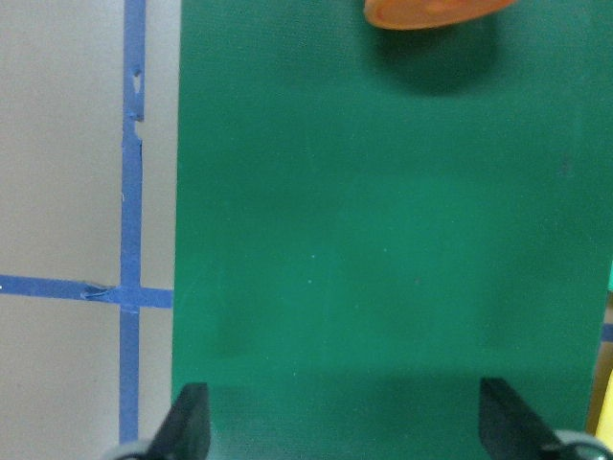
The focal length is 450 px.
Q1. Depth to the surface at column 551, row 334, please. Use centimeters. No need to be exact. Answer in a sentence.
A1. From where the picture was taken, the surface at column 551, row 334 is about 15 cm away.

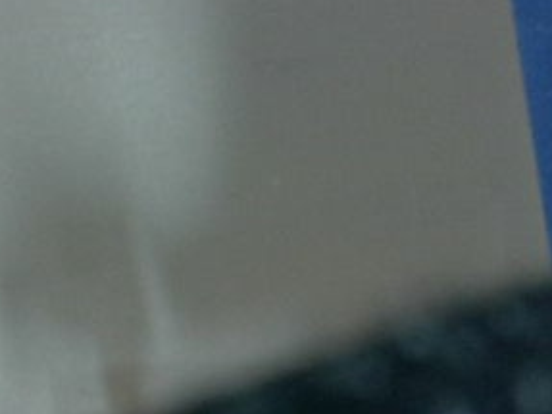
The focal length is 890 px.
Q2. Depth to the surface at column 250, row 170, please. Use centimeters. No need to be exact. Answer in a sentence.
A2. From where the picture was taken, the surface at column 250, row 170 is about 20 cm away.

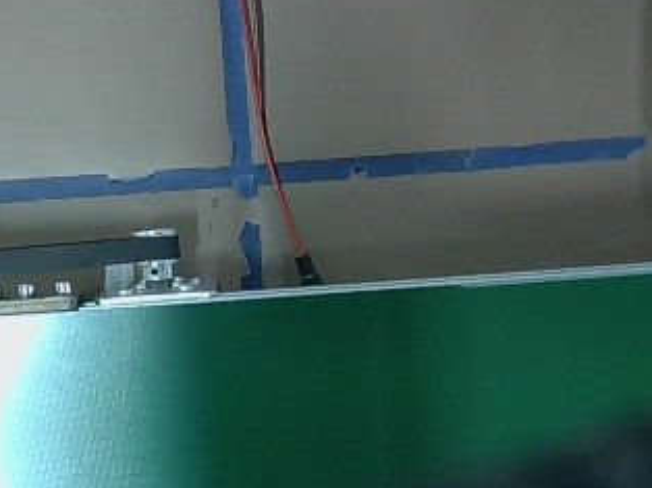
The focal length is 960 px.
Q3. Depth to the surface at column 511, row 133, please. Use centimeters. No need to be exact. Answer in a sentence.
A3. From where the picture was taken, the surface at column 511, row 133 is about 46 cm away.

